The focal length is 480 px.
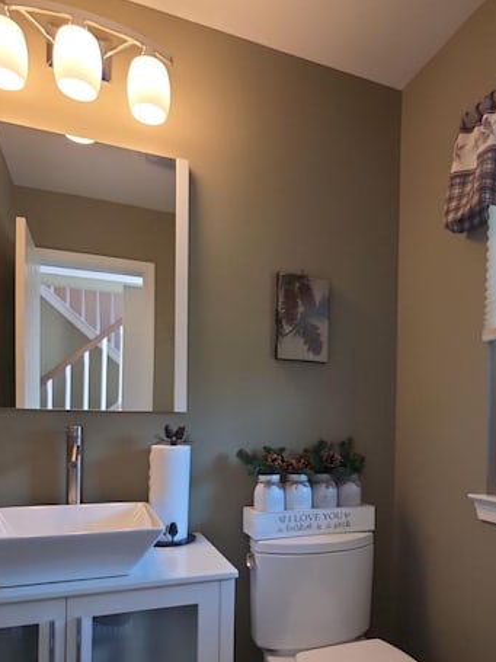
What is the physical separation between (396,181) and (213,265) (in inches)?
34.7

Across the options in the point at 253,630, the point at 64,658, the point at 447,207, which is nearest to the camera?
the point at 64,658

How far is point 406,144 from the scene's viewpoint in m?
2.08

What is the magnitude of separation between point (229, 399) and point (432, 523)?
0.88m

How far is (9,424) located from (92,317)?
414mm

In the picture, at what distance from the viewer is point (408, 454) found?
69.9 inches

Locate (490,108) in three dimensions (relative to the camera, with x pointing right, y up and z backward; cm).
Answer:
(74, 63, -153)

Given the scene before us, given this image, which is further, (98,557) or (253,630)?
(253,630)

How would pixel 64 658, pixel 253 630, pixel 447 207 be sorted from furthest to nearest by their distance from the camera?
pixel 447 207 → pixel 253 630 → pixel 64 658

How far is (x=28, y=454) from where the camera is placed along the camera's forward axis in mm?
1488

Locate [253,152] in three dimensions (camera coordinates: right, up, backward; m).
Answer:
(0.04, 0.61, -1.91)

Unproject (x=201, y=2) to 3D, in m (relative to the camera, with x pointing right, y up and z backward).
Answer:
(-0.13, 1.02, -1.86)

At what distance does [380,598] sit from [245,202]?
5.29 ft

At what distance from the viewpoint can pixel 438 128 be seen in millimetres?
1891

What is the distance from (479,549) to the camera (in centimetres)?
135

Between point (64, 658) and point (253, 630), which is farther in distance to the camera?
point (253, 630)

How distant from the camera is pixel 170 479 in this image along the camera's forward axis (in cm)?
146

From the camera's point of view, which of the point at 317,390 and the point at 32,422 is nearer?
the point at 32,422

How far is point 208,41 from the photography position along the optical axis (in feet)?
6.36

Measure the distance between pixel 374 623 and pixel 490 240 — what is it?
58.5 inches

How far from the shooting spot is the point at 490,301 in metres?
1.50

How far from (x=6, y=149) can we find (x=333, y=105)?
117 cm

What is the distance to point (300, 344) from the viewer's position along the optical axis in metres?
1.79
